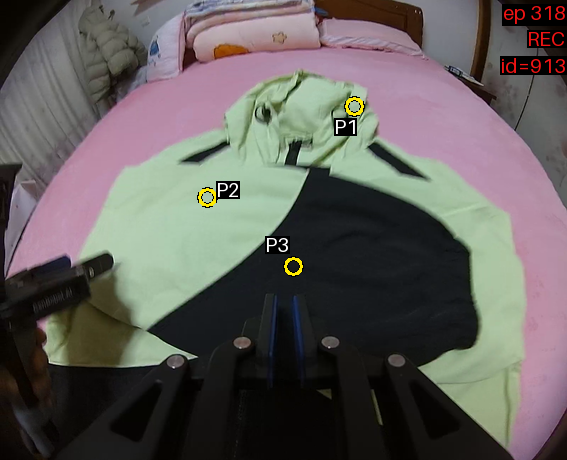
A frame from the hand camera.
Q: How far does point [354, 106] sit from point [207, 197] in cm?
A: 23
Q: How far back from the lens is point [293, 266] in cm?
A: 16
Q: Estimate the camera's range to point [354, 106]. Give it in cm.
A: 25
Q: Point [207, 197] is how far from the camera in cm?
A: 21
